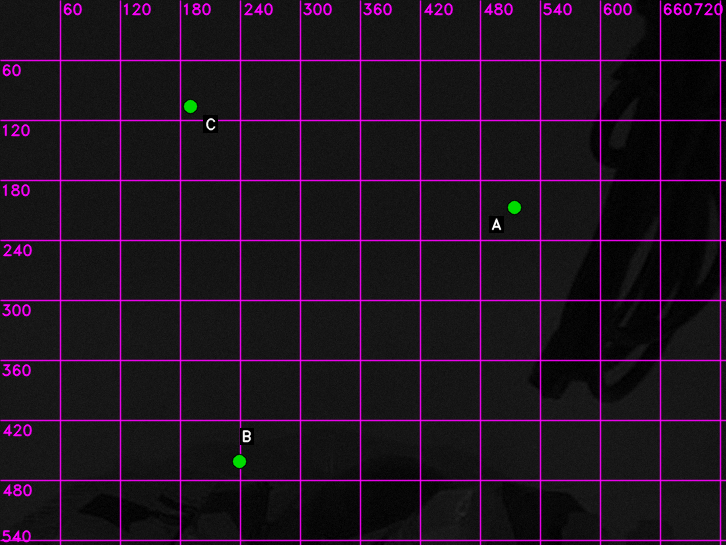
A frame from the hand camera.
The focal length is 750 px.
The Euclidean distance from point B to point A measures 0.190 m.
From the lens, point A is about 0.386 m away.
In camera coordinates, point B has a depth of 0.368 m.
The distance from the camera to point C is 0.358 m.
